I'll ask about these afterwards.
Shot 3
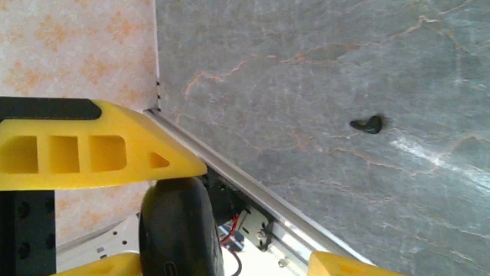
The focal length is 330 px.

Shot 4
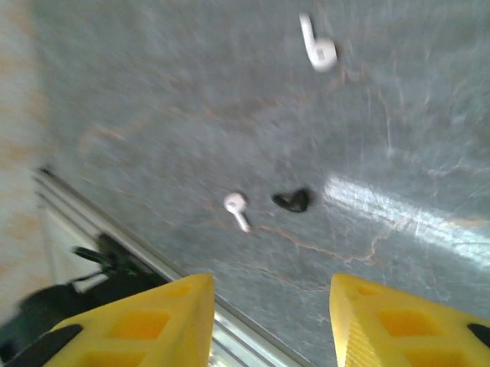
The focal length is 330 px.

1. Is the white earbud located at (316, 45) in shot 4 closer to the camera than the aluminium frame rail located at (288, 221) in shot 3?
Yes
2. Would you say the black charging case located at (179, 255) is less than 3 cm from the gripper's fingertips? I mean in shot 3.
Yes
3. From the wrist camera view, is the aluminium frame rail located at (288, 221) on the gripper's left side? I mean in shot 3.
No
